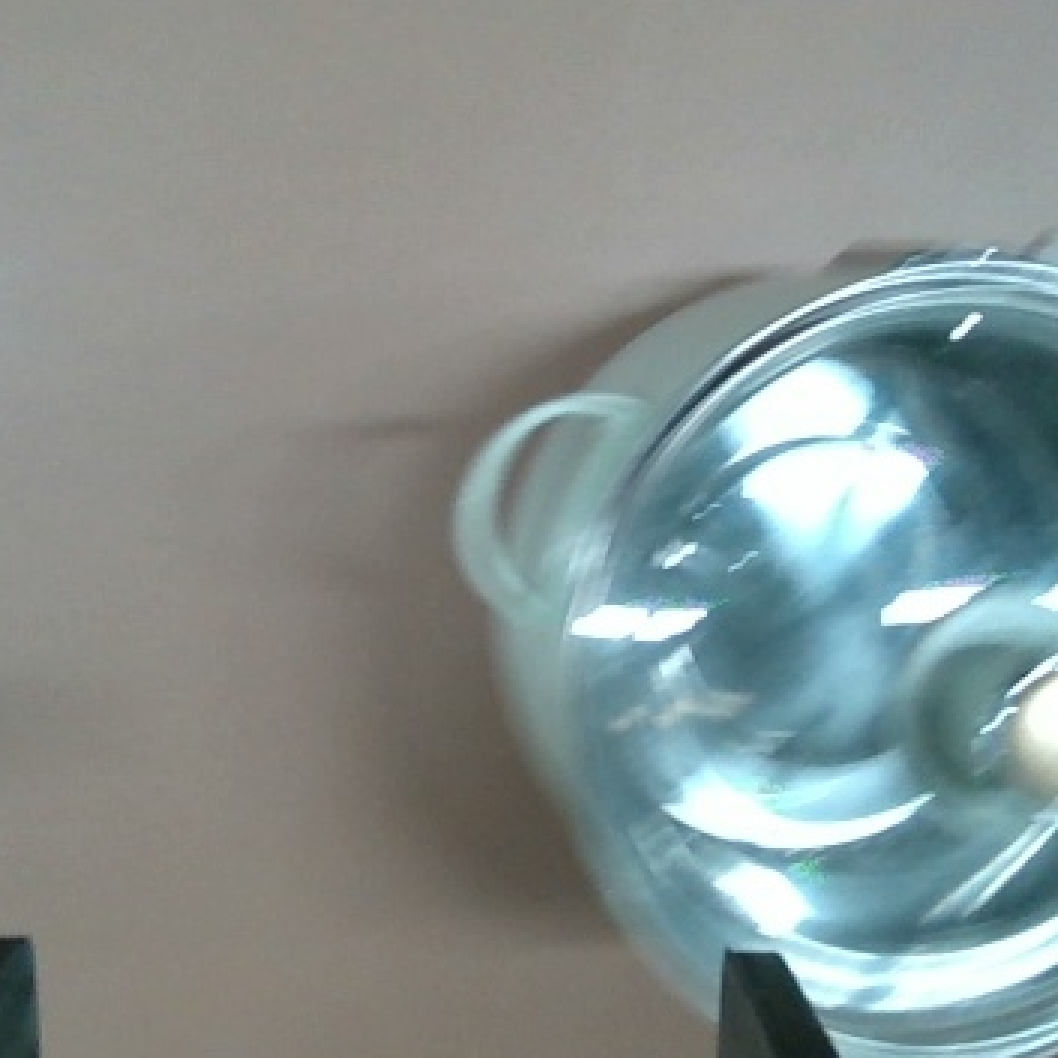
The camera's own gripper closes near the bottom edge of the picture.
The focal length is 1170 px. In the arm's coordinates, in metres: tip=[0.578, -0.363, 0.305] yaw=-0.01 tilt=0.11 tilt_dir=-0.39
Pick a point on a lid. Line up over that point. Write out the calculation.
Lid: at (945, 633)
Spot straight below the gripper: (348, 628)
Gap right in the picture ≈ 0.180 m
Gap up in the picture ≈ 0.015 m
Picture right, in the arm's axes = (cos(yaw), sin(yaw)) = (cos(-0.01), sin(-0.01)) = (1.000, -0.010)
Picture up, in the arm's axes = (-sin(yaw), cos(yaw)) = (0.010, 1.000)
Move = gap right · picture right + gap up · picture up = 0.180 · (1.000, -0.010) + 0.015 · (0.010, 1.000) = (0.180, 0.013) m
New position = tip + move = (0.578, -0.363) + (0.180, 0.013) = (0.758, -0.350) m
Distance to move = √(0.180² + 0.013²) = 0.180 m
Lined up before moving (within 0.02 m)? 0.180 ≥ 0.02, so no
